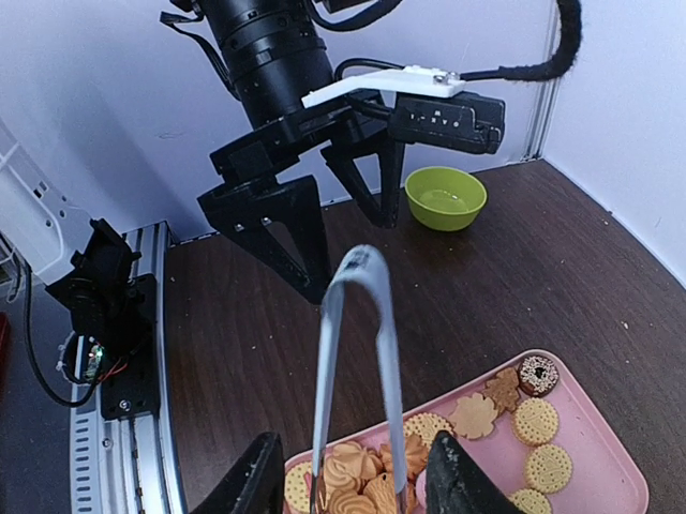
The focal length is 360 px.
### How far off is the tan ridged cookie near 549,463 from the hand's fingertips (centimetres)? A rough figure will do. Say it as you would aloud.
Twenty-seven centimetres.

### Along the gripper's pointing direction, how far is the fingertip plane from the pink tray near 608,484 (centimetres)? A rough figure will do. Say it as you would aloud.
Six centimetres.

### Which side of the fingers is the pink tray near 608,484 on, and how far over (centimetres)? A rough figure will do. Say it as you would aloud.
Right: twenty-four centimetres.

